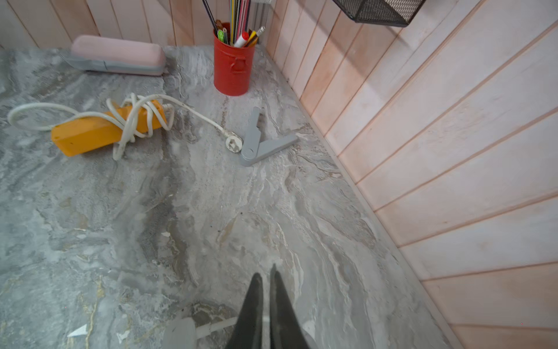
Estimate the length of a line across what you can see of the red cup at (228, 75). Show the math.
Actual size ≈ 10.6 cm
Edges: (226, 94), (233, 47)
Size in pixels = sqrt((233 - 226)^2 + (94 - 47)^2) = 48 px
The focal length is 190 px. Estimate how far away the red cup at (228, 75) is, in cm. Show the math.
Distance from the camera = focal length * actual size / size in pixels = 190 * 10.6 / 48 = 42.0 cm
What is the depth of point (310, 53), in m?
0.499
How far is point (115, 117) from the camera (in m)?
0.318
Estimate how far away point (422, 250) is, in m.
0.369
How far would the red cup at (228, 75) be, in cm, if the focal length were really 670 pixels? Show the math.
Distance from the camera = focal length * actual size / size in pixels = 670 * 10.6 / 48 = 148.0 cm
